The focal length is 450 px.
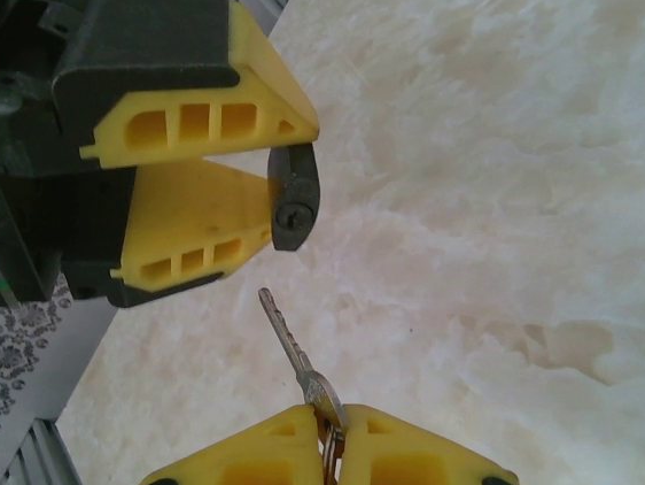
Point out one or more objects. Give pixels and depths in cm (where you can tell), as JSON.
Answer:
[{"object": "key", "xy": [293, 347]}, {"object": "keyhole", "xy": [293, 215], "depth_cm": 13.6}]

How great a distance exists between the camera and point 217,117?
112mm

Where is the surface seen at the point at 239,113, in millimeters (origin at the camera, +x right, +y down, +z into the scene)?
(-22, -34, 120)

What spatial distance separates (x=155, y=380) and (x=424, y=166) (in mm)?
326

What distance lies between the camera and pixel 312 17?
0.596 meters

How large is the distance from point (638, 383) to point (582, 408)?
0.025 meters

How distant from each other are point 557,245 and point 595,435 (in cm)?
9.6

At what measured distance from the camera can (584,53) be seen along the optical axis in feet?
0.942

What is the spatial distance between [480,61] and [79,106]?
1.060 feet

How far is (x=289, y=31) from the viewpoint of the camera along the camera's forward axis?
0.626m

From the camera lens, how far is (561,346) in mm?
215

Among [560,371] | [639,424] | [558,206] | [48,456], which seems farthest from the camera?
[48,456]

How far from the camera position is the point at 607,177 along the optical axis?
240 millimetres

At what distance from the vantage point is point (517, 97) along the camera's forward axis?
1.005ft

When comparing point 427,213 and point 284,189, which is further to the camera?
point 427,213

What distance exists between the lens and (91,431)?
0.476 m

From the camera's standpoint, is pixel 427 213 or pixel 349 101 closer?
pixel 427 213

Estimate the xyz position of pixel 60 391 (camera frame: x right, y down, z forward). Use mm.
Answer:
(-363, 206, 608)
